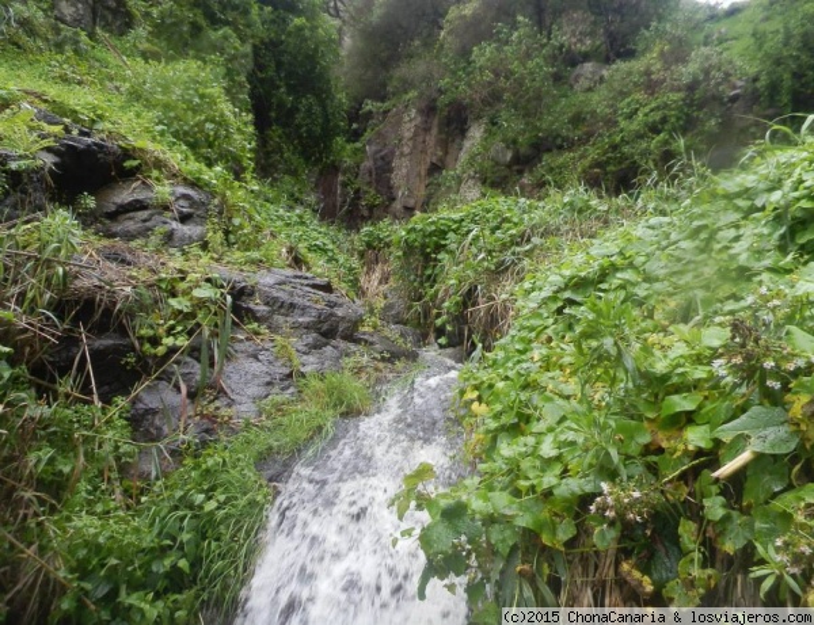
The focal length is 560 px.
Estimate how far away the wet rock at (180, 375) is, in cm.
369.7
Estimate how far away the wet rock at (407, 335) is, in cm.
569.5
